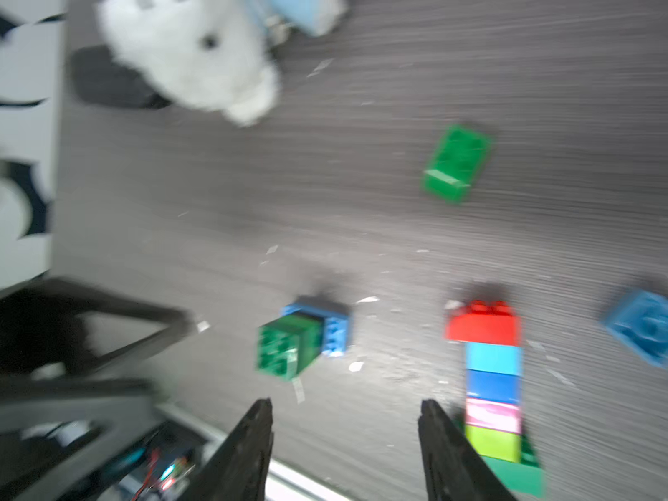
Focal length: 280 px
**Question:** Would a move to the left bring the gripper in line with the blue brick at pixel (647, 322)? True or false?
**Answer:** False

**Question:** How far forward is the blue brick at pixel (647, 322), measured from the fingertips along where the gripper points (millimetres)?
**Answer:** About 81 mm

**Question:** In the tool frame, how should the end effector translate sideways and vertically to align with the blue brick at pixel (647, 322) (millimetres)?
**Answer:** Right: 190 mm, then down: 30 mm

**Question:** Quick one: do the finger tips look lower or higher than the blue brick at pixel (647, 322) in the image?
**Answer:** Lower

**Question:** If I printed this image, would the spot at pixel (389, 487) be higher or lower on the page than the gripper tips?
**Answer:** Lower

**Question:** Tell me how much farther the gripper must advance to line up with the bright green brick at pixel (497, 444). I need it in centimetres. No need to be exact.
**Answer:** About 6 cm

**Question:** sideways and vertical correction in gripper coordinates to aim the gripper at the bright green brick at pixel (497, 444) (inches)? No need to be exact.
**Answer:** Right: 4 in, then down: 5 in

